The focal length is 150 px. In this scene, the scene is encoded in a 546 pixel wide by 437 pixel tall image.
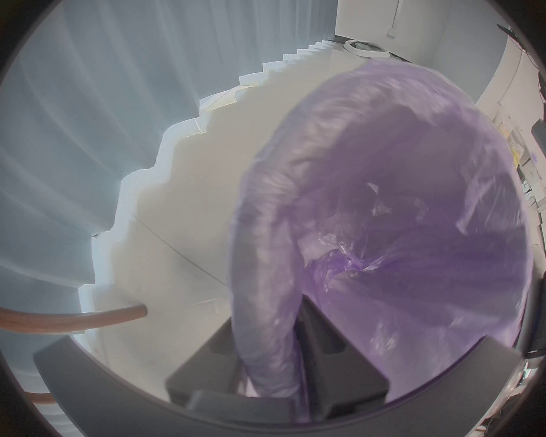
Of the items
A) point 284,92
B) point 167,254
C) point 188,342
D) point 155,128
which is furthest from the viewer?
point 284,92

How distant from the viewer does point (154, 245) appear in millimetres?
297

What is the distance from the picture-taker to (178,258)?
28.4 cm

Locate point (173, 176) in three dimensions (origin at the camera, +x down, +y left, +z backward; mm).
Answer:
(-115, 272, -364)

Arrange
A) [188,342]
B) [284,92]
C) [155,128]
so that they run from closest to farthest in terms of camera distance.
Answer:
[188,342] → [155,128] → [284,92]

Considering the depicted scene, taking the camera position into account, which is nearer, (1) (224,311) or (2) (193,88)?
(1) (224,311)

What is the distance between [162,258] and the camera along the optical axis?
0.285 metres

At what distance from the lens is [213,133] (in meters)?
0.415

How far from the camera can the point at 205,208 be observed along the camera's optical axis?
32.2 cm

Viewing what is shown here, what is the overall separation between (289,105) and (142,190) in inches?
21.28

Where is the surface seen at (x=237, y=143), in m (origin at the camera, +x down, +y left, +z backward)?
(-0.207, 0.099, -0.390)

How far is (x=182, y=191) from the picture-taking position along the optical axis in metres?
0.344

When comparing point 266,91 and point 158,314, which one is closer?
point 158,314

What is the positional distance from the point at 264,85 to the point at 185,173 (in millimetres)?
510

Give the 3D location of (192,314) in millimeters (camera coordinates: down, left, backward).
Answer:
(186, 156, -243)

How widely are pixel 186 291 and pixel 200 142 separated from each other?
404 mm

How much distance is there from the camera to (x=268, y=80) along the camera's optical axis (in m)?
0.540

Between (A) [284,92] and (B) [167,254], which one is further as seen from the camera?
(A) [284,92]

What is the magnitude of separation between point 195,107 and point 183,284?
1.650ft

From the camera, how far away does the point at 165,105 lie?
1.081 ft

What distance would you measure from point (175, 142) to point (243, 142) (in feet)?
0.813

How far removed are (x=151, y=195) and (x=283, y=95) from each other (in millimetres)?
565

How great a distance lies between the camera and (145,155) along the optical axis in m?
0.305
